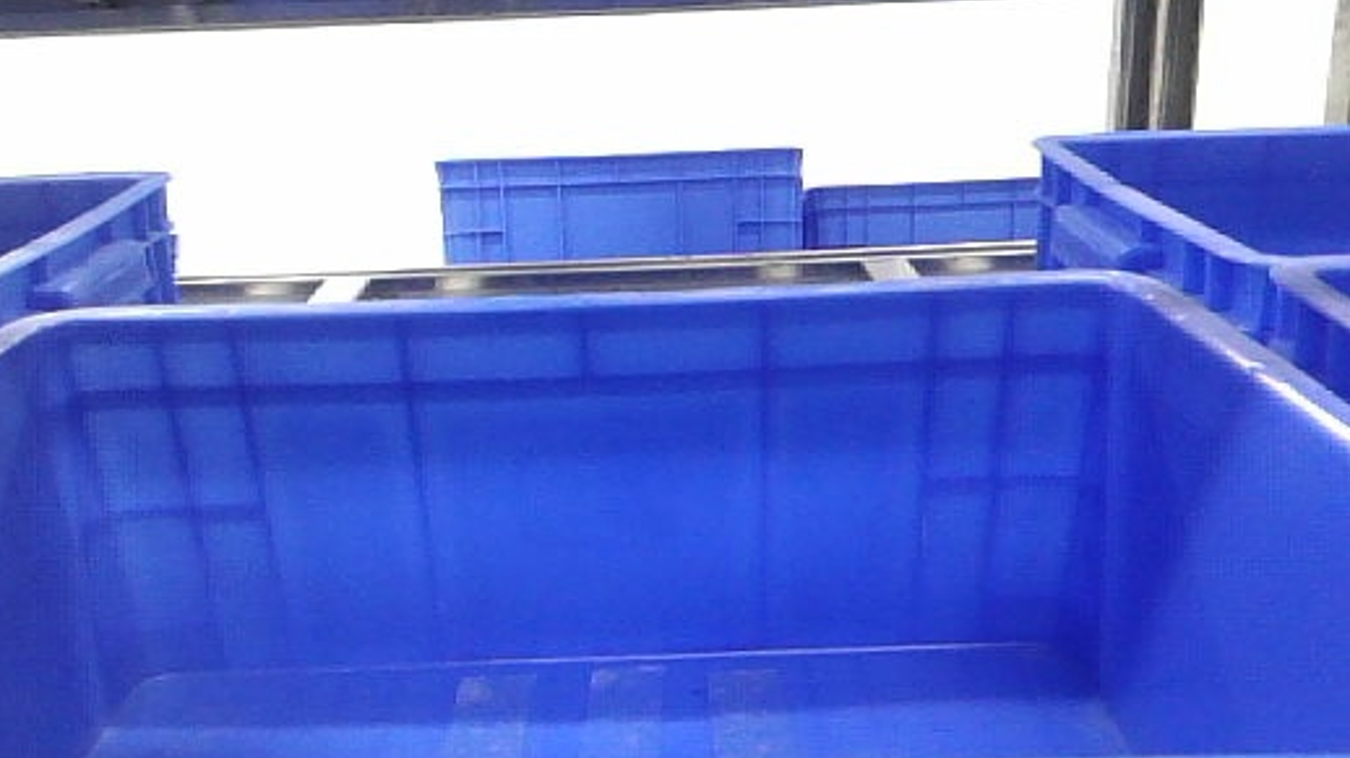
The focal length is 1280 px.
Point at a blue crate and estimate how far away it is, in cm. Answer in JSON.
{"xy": [655, 201], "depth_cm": 153.0}
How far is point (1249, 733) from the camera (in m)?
0.388
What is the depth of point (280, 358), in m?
0.494
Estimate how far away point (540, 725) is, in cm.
51.6
